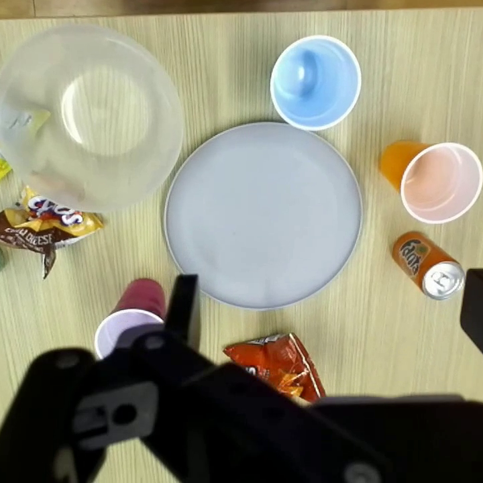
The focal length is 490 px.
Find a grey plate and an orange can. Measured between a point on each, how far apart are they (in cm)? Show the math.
Grey plate: at (263, 198), depth ≈ 65.3 cm
Orange can: at (431, 267), depth ≈ 59.7 cm
Offset across the image ≈ 21.8 cm
Depth offset = 65.3 − 59.7 = 5.6 cm
Total distance = √(offset across the image² + depth offset²) = √(21.8² + 5.6²) = 22.5 cm
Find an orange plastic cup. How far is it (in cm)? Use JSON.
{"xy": [433, 172], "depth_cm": 61.0}
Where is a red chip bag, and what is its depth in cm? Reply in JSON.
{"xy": [272, 356], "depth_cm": 72.3}
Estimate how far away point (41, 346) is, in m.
0.715
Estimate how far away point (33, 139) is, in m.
0.576
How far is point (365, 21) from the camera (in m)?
0.583
